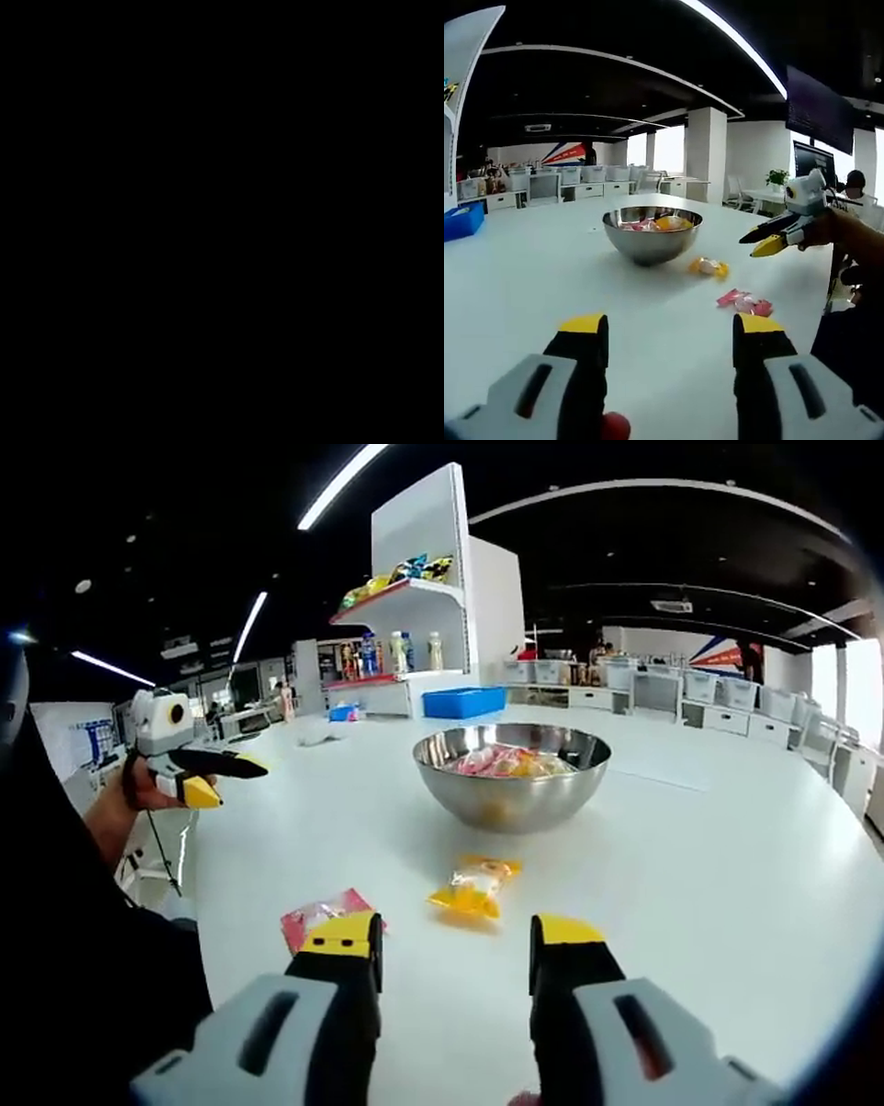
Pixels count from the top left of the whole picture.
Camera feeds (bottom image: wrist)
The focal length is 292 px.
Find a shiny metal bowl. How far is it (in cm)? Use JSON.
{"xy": [511, 788], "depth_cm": 21.0}
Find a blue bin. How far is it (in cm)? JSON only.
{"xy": [465, 703], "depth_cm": 94.6}
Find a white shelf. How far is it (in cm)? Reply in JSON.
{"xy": [422, 638], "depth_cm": 124.9}
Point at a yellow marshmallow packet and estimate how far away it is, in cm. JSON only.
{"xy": [475, 890], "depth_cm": 20.0}
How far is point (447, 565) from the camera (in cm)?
104.8
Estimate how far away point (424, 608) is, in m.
1.172
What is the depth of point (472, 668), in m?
1.215
